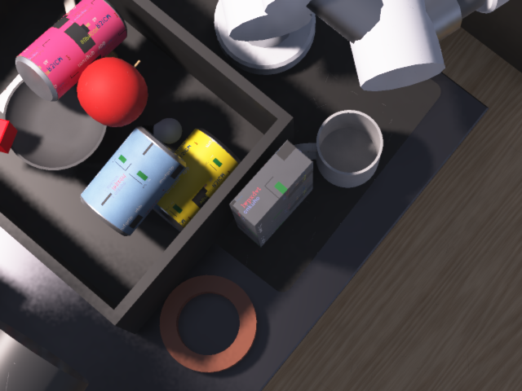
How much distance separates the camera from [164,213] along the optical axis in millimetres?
1532

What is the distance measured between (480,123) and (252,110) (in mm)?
1133

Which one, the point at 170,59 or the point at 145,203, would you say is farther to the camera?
the point at 170,59

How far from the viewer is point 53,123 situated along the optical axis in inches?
60.85

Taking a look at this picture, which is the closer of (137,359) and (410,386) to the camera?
(137,359)

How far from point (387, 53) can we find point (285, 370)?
3.969 feet

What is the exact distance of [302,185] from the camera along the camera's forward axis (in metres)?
1.493

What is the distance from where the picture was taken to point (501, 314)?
2506 millimetres

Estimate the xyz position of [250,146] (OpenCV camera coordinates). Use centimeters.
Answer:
(-1.3, -6.1, 161.5)

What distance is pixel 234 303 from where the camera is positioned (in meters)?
1.564

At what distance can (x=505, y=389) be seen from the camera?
248.3 cm

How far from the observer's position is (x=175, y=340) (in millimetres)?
1559

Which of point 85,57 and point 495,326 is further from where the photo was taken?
point 495,326

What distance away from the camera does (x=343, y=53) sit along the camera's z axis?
5.357 feet

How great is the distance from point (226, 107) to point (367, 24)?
0.914ft

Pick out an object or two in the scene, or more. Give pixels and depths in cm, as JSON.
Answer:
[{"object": "can", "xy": [133, 182], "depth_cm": 147.4}]

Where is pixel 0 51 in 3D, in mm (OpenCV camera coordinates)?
(-327, -181, 1646)

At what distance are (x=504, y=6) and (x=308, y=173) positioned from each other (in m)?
1.009
